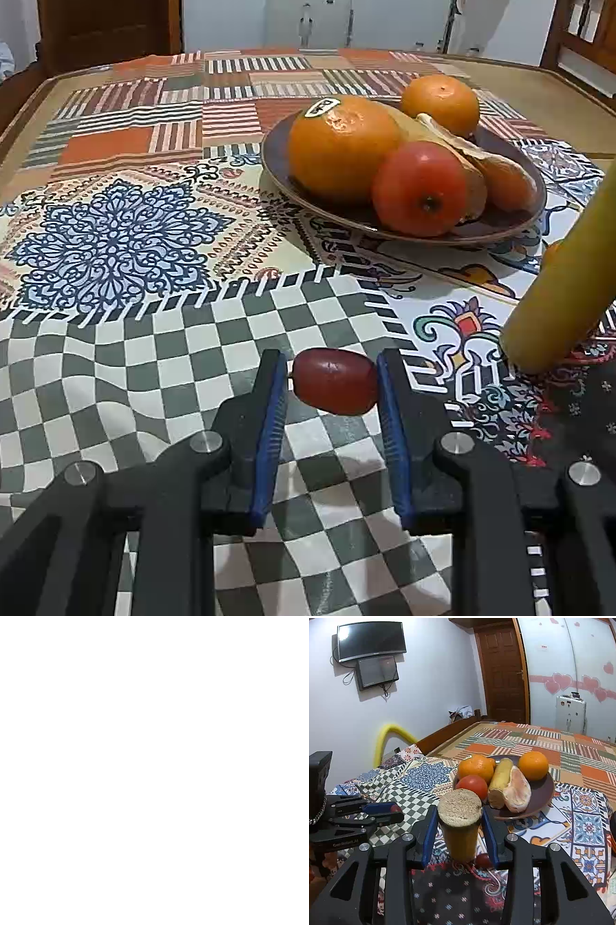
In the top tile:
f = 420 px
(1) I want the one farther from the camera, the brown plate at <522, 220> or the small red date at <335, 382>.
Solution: brown plate
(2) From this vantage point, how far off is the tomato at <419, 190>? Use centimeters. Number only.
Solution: 19.1
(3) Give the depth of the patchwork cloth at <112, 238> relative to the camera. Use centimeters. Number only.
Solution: 23.0
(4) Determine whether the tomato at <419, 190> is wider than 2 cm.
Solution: yes
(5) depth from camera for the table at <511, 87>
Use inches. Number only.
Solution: 47.0
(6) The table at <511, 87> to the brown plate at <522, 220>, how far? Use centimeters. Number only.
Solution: 118.6
